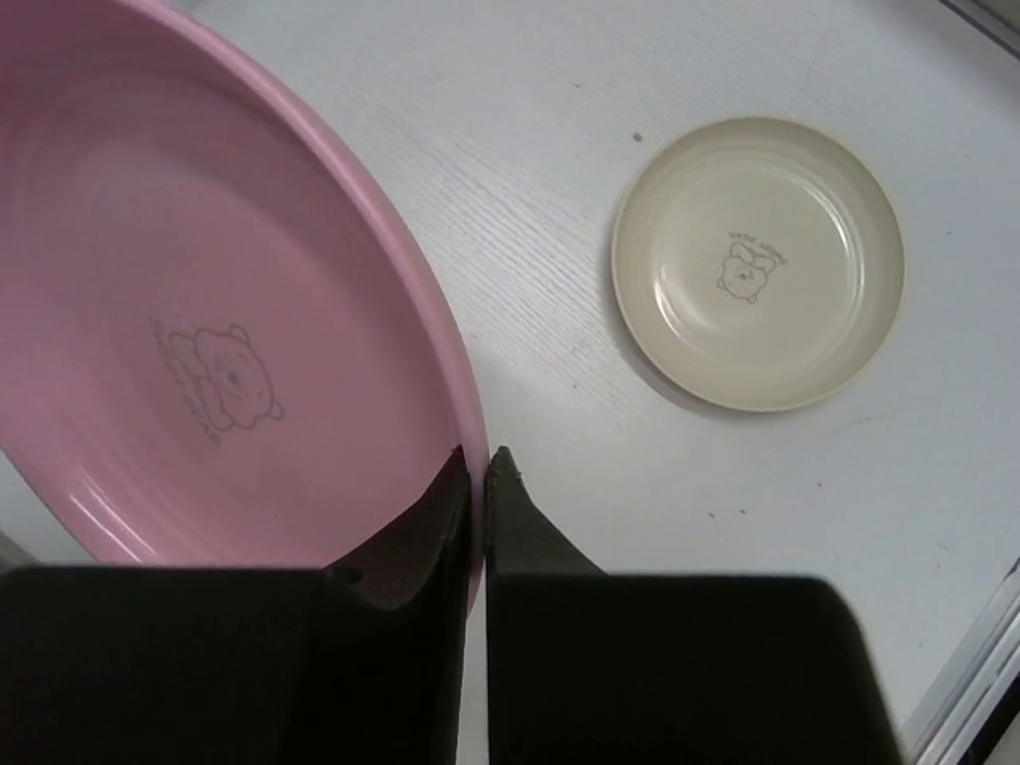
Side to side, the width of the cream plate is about 203mm.
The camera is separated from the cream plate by 432mm.
